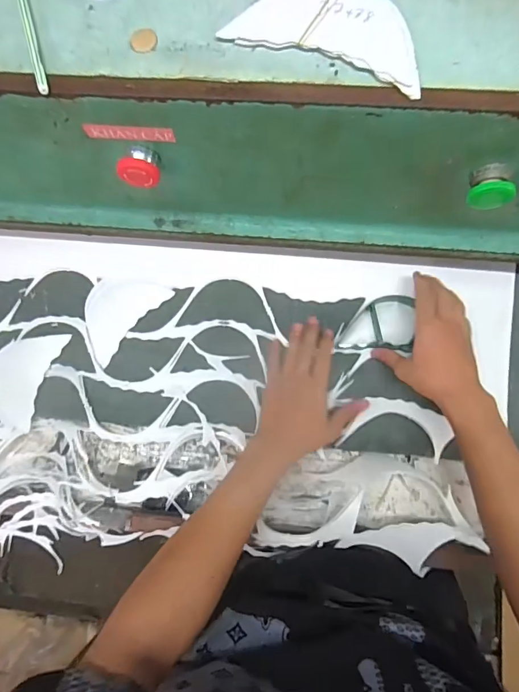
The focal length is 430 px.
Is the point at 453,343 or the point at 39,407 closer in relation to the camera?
the point at 453,343

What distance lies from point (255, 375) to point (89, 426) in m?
0.23

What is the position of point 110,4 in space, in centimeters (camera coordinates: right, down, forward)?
(-12.0, -27.6, 34.8)

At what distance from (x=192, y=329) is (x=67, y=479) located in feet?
0.86

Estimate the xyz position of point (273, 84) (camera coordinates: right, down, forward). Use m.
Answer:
(0.011, -0.199, 0.329)

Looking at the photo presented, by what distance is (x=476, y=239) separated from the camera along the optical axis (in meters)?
0.51

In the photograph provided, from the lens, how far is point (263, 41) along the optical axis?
33.3cm

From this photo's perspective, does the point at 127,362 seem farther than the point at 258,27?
Yes

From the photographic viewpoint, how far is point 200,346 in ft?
1.94

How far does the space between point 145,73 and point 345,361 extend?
1.333 ft

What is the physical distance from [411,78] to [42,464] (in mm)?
625

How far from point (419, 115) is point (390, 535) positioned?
42.8cm

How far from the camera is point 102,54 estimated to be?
34.2 cm

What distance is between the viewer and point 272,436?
50.4cm

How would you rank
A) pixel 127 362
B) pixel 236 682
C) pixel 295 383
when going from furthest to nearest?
pixel 127 362 > pixel 295 383 > pixel 236 682

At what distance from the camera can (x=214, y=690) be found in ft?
0.99

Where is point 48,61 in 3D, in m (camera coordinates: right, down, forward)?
(-0.167, -0.225, 0.341)

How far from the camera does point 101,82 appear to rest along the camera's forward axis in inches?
13.28

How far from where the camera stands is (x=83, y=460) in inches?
23.00

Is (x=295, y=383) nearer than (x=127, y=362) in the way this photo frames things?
Yes

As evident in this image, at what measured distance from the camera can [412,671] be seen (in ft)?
1.07

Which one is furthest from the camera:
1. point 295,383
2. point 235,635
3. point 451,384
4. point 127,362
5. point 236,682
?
point 127,362

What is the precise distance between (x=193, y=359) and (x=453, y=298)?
1.111 feet
